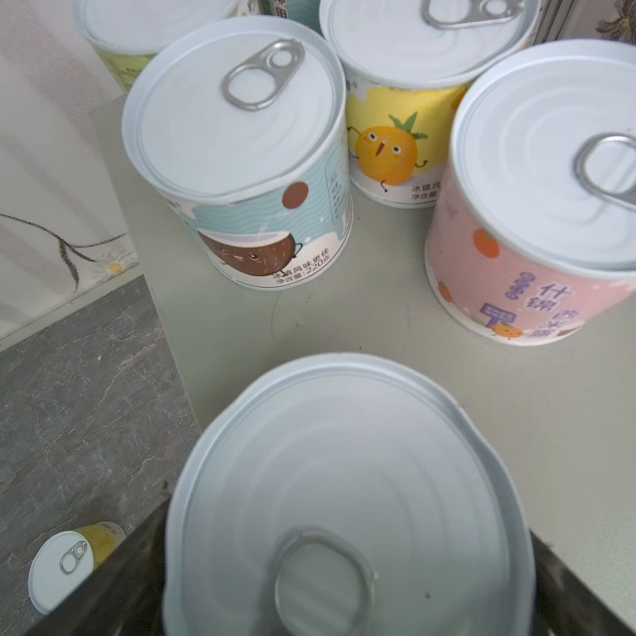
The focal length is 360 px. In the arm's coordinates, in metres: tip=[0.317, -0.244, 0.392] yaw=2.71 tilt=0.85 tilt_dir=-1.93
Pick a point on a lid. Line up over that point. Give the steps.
Lid: pixel (359, 473)
Spot straight below the gripper: (330, 519)
Gap right in the picture ≈ 0.008 m
Gap up in the picture ≈ 0.011 m
Picture right, in the arm's axes = (cos(yaw), sin(yaw)) = (cos(2.71), sin(2.71)) = (-0.908, 0.418)
Picture up, in the arm's axes = (-sin(yaw), cos(yaw)) = (-0.418, -0.908)
Move = gap right × picture right + gap up × picture up = 0.008 × (-0.908, 0.418) + 0.011 × (-0.418, -0.908) = (-0.012, -0.007) m
New position = tip + move = (0.317, -0.244) + (-0.012, -0.007) = (0.305, -0.251) m
Distance to move = √((-0.012)² + (-0.007)²) = 0.014 m
Lined up before the move (within 0.02 m)? 0.014 < 0.02, so yes
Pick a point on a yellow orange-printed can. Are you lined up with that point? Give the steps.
Yellow orange-printed can: pixel (415, 54)
Spot straight below the gripper: (330, 519)
Gap right in the picture ≈ 0.032 m
Gap up in the picture ≈ 0.132 m
Picture right, in the arm's axes = (cos(yaw), sin(yaw)) = (cos(2.71), sin(2.71)) = (-0.908, 0.418)
Picture up, in the arm's axes = (-sin(yaw), cos(yaw)) = (-0.418, -0.908)
Move = gap right × picture right + gap up × picture up = 0.032 × (-0.908, 0.418) + 0.132 × (-0.418, -0.908) = (-0.084, -0.106) m
New position = tip + move = (0.317, -0.244) + (-0.084, -0.106) = (0.233, -0.350) m
Distance to move = √((-0.084)² + (-0.106)²) = 0.135 m
Lined up (within 0.02 m)? 0.135 ≥ 0.02, so no
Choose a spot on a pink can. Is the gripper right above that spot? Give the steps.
Pink can: pixel (599, 177)
Spot straight below the gripper: (330, 519)
Gap right in the picture ≈ 0.075 m
Gap up in the picture ≈ 0.080 m
Picture right, in the arm's axes = (cos(yaw), sin(yaw)) = (cos(2.71), sin(2.71)) = (-0.908, 0.418)
Picture up, in the arm's axes = (-sin(yaw), cos(yaw)) = (-0.418, -0.908)
Move = gap right × picture right + gap up × picture up = 0.075 × (-0.908, 0.418) + 0.080 × (-0.418, -0.908) = (-0.102, -0.041) m
New position = tip + move = (0.317, -0.244) + (-0.102, -0.041) = (0.215, -0.285) m
Distance to move = √((-0.102)² + (-0.041)²) = 0.110 m
Lined up (within 0.02 m)? 0.110 ≥ 0.02, so no
